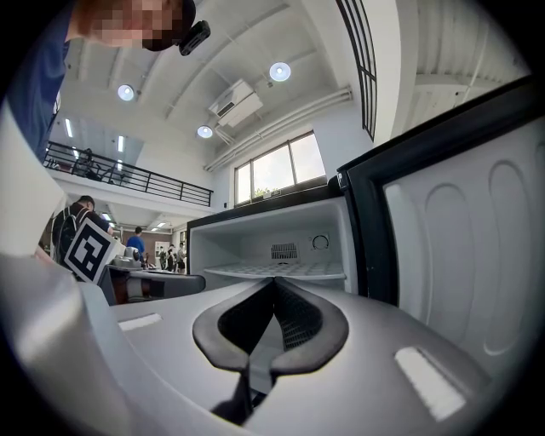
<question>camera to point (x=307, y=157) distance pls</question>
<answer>3673 millimeters</answer>
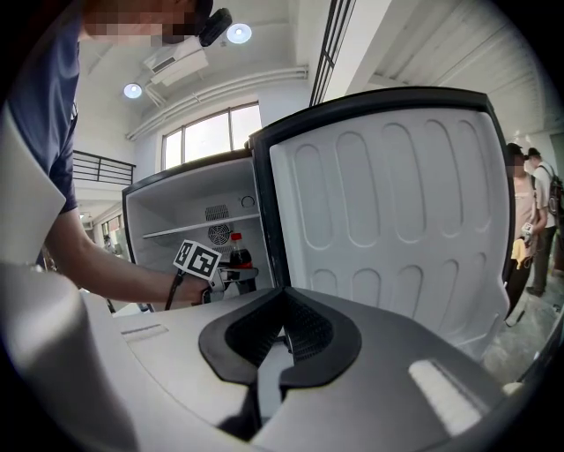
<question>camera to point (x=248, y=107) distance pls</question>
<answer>3181 millimeters</answer>
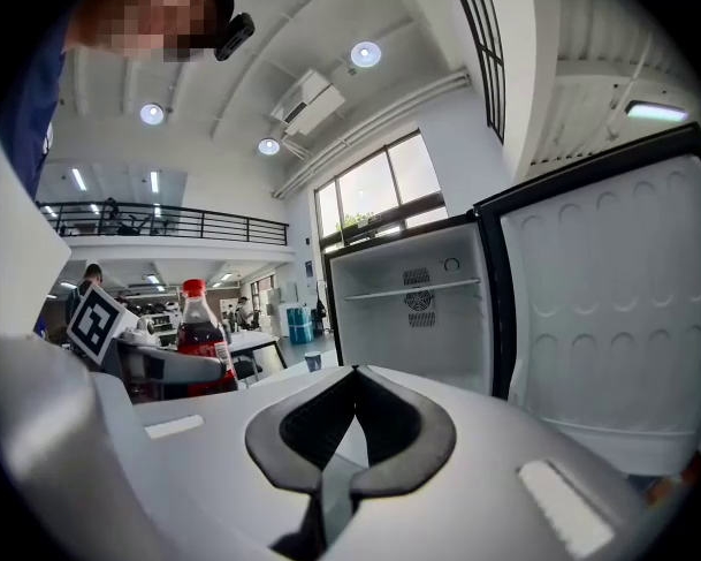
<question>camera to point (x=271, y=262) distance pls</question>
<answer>5165 millimeters</answer>
